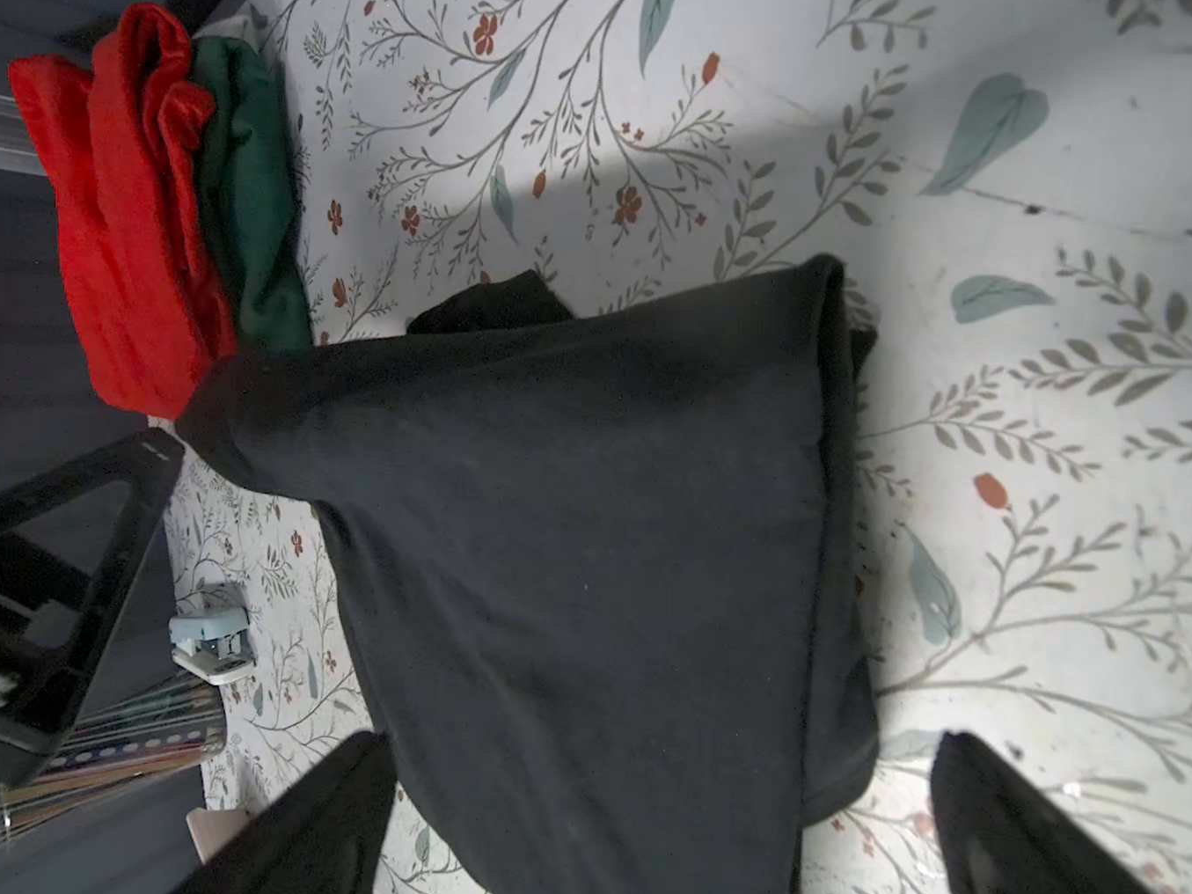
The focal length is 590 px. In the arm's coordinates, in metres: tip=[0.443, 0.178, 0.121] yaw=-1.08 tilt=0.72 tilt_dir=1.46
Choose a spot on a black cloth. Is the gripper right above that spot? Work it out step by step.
Black cloth: pixel (650, 767)
Spot straight below the gripper: (848, 592)
Error right in the picture ≈ -0.069 m
Error up in the picture ≈ -0.074 m
Picture right, in the arm's axes = (cos(yaw), sin(yaw)) = (cos(-1.08), sin(-1.08)) = (0.471, -0.882)
Picture up, in the arm's axes = (-sin(yaw), cos(yaw)) = (0.882, 0.471)
Move = error right × picture right + error up × picture up = -0.069 × (0.471, -0.882) + (-0.074) × (0.882, 0.471) = (-0.098, 0.026) m
Target = tip + move = (0.443, 0.178) + (-0.098, 0.026) = (0.345, 0.204) m
Length of the move = √((-0.098)² + 0.026²) = 0.101 m
Lined up (within 0.02 m)? 0.101 ≥ 0.02, so no
